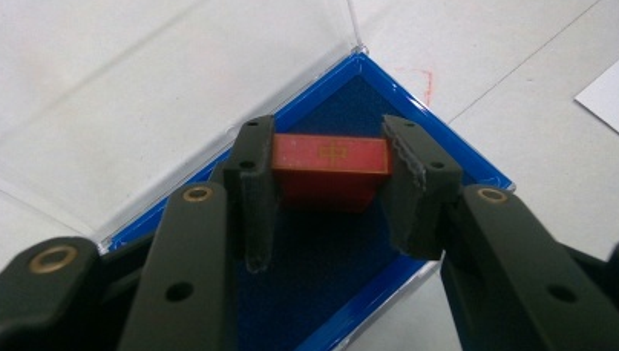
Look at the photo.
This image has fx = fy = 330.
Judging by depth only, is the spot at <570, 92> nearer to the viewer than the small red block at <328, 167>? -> nope
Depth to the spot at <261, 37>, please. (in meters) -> 0.175m
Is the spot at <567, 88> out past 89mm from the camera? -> yep
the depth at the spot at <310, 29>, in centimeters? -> 17.4cm
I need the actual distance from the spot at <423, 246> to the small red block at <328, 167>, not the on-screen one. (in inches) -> 1.3in
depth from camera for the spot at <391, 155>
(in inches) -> 3.9in
